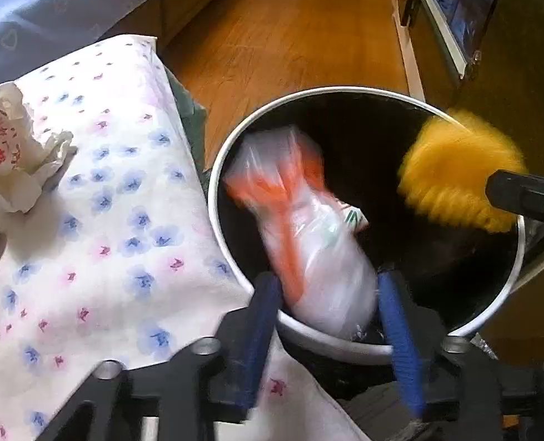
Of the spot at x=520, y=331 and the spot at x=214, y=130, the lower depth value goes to the spot at x=520, y=331.
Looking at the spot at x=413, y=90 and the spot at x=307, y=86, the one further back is the spot at x=307, y=86.
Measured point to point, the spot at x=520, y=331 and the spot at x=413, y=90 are 749 millimeters apart.
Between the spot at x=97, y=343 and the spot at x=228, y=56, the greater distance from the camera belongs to the spot at x=228, y=56.
